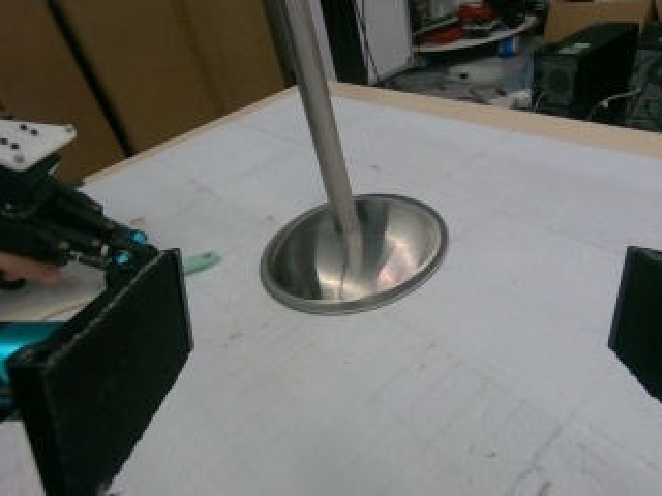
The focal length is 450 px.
[INFO] distance to the spot at (x=447, y=44) minus distance to the spot at (x=609, y=40): 1.202 metres
[INFO] spatial distance the spot at (x=609, y=40) to the spot at (x=63, y=288): 1.697 metres
[INFO] farther target (the spot at (x=156, y=149), the spot at (x=474, y=232)): the spot at (x=156, y=149)
[INFO] spatial distance the spot at (x=499, y=139) to the spot at (x=156, y=149): 0.486 metres
